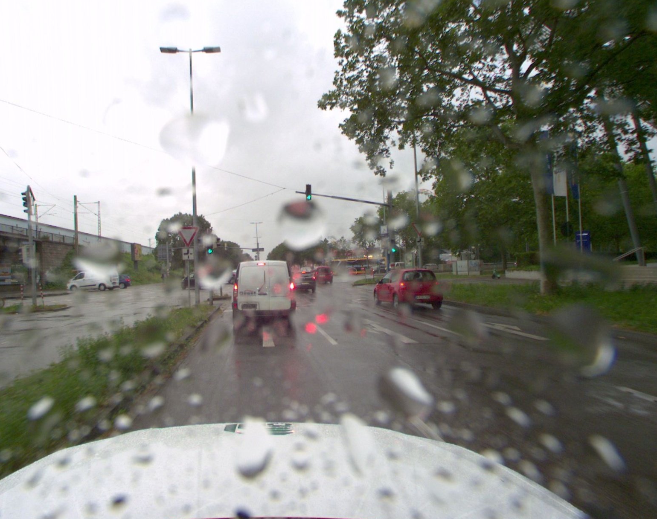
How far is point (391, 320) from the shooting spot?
1213 cm

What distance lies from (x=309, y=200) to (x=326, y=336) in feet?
47.6

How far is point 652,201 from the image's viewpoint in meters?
10.8

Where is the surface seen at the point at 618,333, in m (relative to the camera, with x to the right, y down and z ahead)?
(5.91, 1.56, 10.00)

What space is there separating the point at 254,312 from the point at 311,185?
1340cm

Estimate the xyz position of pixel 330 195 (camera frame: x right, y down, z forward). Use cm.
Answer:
(-13, -358, 2407)

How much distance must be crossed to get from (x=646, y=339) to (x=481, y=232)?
4831 centimetres

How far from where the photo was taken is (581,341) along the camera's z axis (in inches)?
355

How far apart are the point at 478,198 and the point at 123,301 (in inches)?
1445

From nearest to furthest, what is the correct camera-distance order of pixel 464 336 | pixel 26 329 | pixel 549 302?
pixel 464 336
pixel 549 302
pixel 26 329

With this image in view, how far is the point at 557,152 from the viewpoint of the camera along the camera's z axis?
59.2ft

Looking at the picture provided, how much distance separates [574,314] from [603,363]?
4.91 metres

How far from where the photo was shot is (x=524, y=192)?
4638 cm

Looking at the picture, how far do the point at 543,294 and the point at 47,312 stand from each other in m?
20.0

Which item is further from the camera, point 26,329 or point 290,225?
point 26,329

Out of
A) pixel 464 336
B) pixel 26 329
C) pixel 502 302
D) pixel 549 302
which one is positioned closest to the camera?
pixel 464 336

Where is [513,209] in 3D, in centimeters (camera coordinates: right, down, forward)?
(1745, -479, 4476)

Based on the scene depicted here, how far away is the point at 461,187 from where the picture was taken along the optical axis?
151 ft

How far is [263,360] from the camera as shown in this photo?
10.3 metres

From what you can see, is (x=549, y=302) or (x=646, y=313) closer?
(x=646, y=313)

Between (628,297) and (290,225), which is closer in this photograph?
(290,225)

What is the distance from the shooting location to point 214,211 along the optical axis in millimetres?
14308

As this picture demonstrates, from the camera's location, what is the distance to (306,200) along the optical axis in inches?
899
